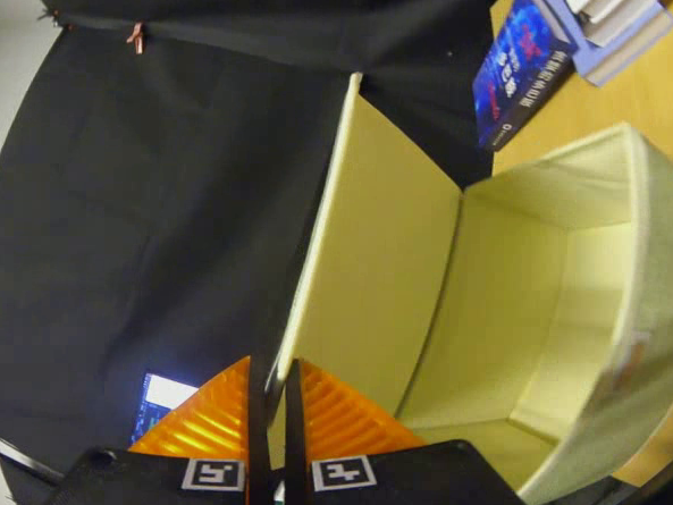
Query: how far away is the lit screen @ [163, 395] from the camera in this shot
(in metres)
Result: 0.749 metres
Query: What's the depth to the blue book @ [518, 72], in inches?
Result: 17.0 inches
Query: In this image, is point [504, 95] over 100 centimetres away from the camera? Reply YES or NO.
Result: NO
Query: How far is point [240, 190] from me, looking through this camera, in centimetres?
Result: 96.9 centimetres
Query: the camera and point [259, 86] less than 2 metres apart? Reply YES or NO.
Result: YES
